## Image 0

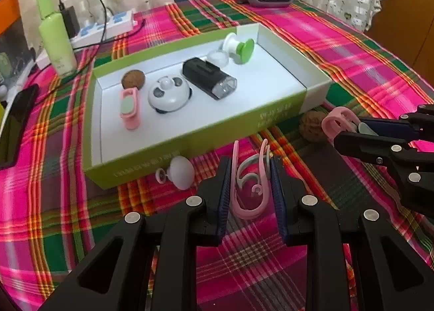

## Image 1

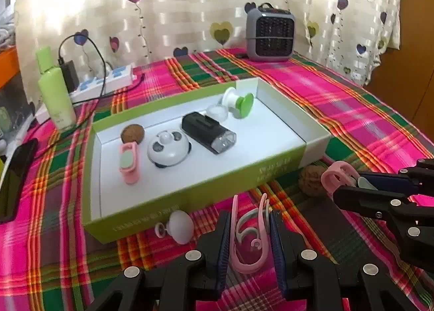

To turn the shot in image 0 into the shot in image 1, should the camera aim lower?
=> No
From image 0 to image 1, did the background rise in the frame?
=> No
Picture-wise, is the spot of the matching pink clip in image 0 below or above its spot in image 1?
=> Above
